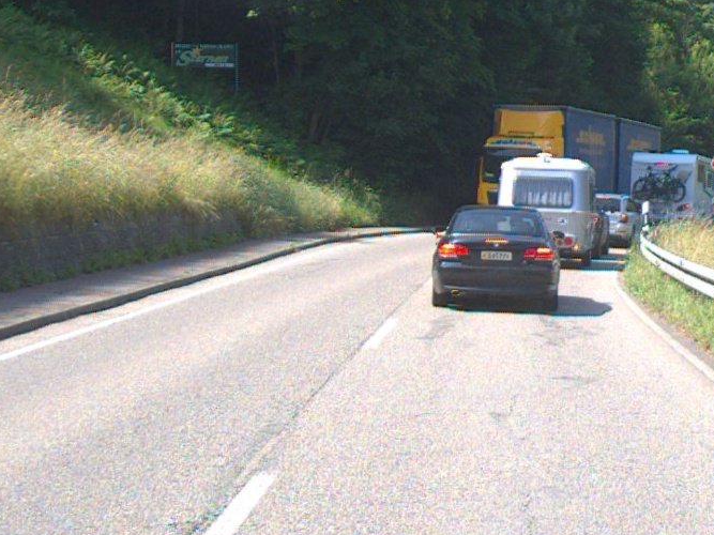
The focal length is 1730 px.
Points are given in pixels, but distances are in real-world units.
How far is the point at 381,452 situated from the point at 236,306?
13.0m

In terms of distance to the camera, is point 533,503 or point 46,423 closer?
point 533,503

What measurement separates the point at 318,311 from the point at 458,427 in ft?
35.9

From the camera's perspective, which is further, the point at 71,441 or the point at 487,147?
the point at 487,147

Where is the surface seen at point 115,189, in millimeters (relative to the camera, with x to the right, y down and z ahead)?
(-4088, -1261, 30077)

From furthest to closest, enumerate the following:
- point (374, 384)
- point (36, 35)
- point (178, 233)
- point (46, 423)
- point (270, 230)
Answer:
1. point (36, 35)
2. point (270, 230)
3. point (178, 233)
4. point (374, 384)
5. point (46, 423)

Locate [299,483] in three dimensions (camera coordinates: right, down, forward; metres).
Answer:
(-0.30, 1.10, 9.40)

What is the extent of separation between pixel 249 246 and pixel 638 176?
24113mm

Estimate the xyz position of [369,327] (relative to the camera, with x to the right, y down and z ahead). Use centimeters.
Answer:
(16, 66, 1994)

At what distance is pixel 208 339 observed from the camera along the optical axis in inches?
714

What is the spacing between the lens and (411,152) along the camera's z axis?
5742cm

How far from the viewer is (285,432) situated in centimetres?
1123

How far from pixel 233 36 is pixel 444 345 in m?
43.2

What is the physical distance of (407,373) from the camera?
590 inches

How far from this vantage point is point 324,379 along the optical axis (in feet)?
47.6

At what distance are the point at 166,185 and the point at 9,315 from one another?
45.8 feet

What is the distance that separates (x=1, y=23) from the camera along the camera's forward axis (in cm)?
5115

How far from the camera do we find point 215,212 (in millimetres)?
38770

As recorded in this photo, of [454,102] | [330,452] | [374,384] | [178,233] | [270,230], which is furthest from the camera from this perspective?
[454,102]

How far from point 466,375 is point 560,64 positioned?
58480mm

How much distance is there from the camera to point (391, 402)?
42.4 ft

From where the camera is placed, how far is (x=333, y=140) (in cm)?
6071

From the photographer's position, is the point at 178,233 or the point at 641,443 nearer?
the point at 641,443
